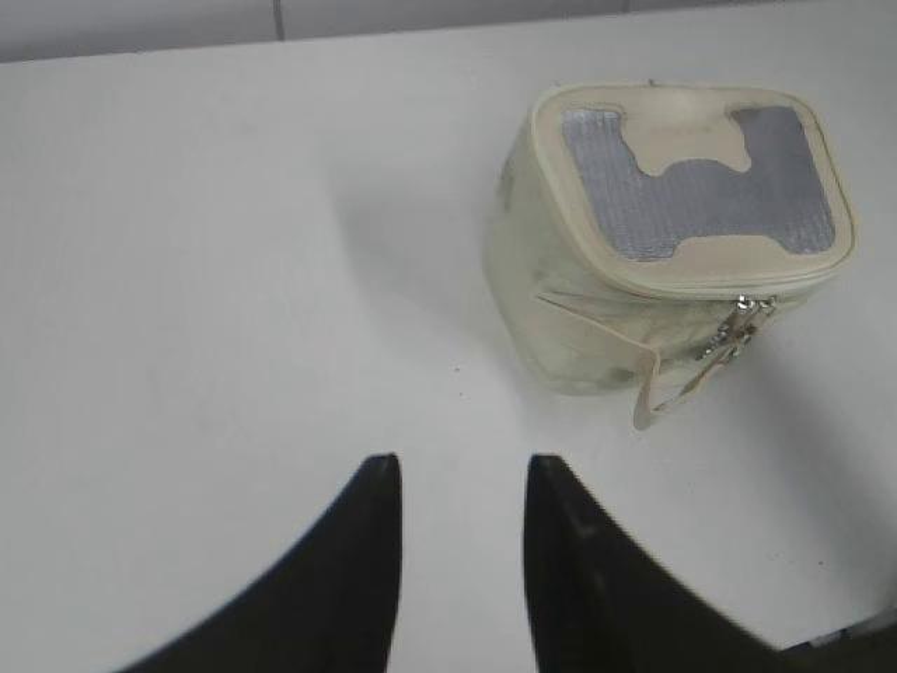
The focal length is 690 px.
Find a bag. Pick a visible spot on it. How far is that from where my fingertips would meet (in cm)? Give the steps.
Where the fingertips would meet: at (464, 517), depth ≈ 12.0 cm
Bag: at (561, 310), depth ≈ 40.5 cm
Forward = object depth - fingertip depth = 40.5 - 12.0 = 28.5 cm
Right of the fingertips ≈ 6.4 cm
Down from the fingertips ≈ -3.7 cm
Distance = √(forward² + right² + down²) = √(28.5² + 6.4² + (-3.7)²) = 29.4 cm
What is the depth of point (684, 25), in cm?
70.8
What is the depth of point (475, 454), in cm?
44.1
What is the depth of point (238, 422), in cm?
43.5
